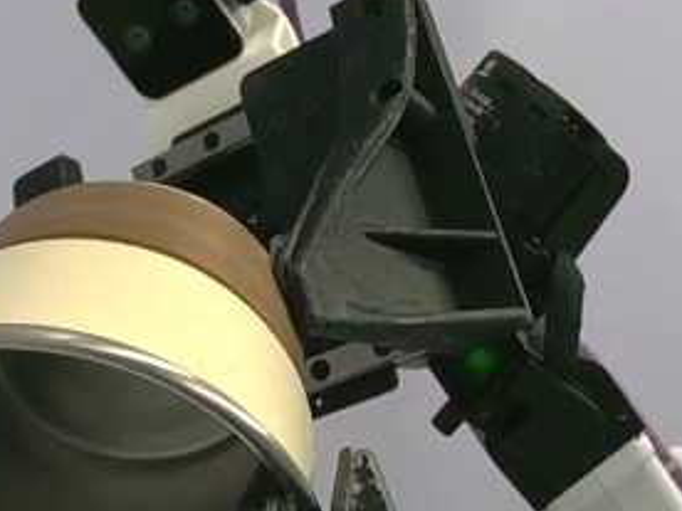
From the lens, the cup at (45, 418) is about 18 cm away.
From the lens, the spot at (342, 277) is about 19 cm away.
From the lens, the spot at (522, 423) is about 36 cm away.
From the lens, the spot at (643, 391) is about 80 cm away.
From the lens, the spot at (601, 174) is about 35 cm away.
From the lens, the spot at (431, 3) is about 81 cm away.
